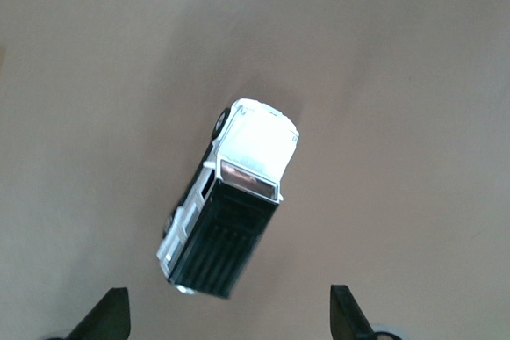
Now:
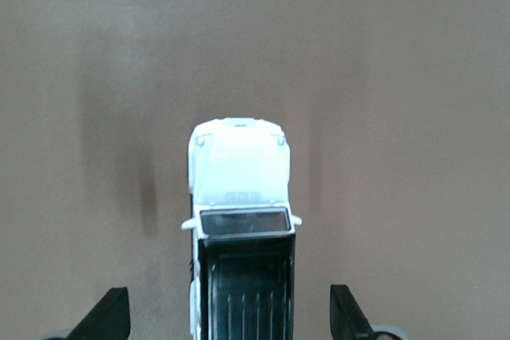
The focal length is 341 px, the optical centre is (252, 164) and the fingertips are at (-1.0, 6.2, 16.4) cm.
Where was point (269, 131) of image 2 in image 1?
[290, 127]
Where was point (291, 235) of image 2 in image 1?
[276, 205]
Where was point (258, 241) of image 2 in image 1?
[253, 197]
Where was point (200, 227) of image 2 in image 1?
[219, 171]
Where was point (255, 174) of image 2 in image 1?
[267, 152]
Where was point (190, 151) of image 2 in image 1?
[231, 114]
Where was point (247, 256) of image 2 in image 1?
[242, 205]
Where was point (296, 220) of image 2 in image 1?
[280, 197]
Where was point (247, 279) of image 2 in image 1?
[234, 220]
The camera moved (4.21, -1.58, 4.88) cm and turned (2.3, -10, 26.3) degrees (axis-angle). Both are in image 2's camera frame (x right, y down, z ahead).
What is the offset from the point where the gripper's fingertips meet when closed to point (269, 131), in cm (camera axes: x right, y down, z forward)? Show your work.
In image 1: (290, 127)
Lens distortion: small
With the camera's turn undone = (290, 127) rotated by (-2.3, 10, -26.3) degrees = (332, 112)
Parallax in x = 332 - 269 = 63 px
Pixels from centre = 332 - 252 = 80 px
Depth = (focal length * move right - pixels from centre * move ahead) / parallax = (341 * 4.21 - 80 * 4.88) / 63 = (1435.61 - 390.4) / 63 = 1045.21 / 63 = 16.6 cm
Right of the camera = (x - centre x) * depth / focal length = (269 - 252) * 16.6 / 341 = 0.8 cm
Down from the camera = (y - centre y) * depth / focal length = (131 - 164) * 16.6 / 341 = -1.6 cm
Offset = (right, down, depth) - fingertips = (0.8, -1.6, 16.6) - (-1.0, 6.2, 16.4) = (1.8, -7.8, 0.2) cm
Between the fingers? no
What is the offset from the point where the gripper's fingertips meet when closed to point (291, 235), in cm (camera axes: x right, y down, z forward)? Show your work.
In image 1: (276, 205)
Lens distortion: small
With the camera's turn undone = (276, 205) rotated by (-2.3, 10, -26.3) degrees = (355, 191)
Parallax in x = 355 - 291 = 64 px
Pixels from centre = 355 - 252 = 103 px
Depth = (focal length * move right - pixels from centre * move ahead) / parallax = (341 * 4.21 - 103 * 4.88) / 64 = (1435.61 - 502.64) / 64 = 932.97 / 64 = 14.6 cm
Right of the camera = (x - centre x) * depth / focal length = (291 - 252) * 14.6 / 341 = 1.7 cm
Down from the camera = (y - centre y) * depth / focal length = (235 - 164) * 14.6 / 341 = 3.0 cm
Offset = (right, down, depth) - fingertips = (1.7, 3.0, 14.6) - (-1.0, 6.2, 16.4) = (2.7, -3.2, -1.8) cm
Between the fingers? no
